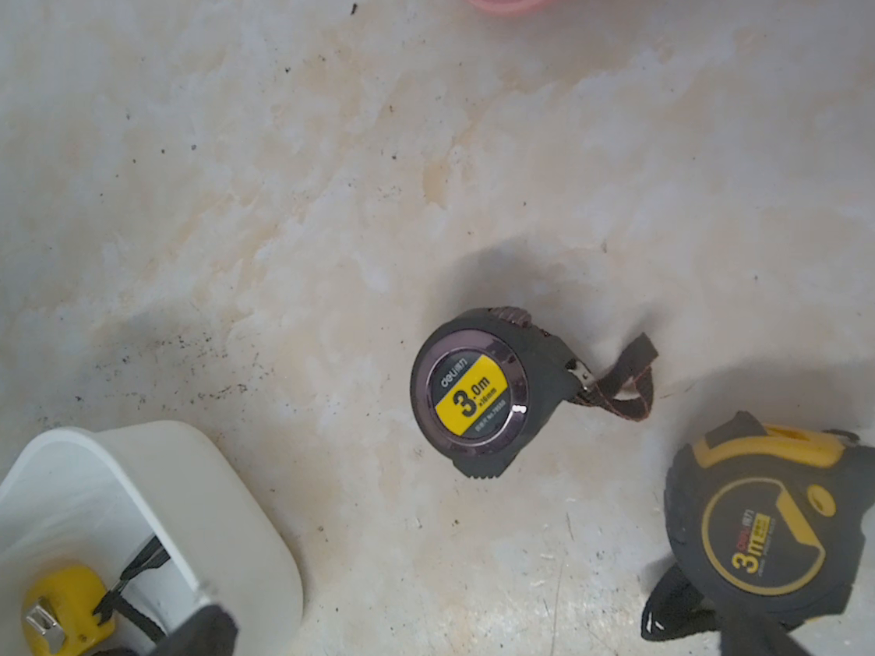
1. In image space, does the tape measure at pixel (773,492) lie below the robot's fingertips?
No.
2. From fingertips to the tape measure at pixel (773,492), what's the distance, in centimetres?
About 12.6cm.
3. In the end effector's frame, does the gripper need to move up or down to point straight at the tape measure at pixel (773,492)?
Down.
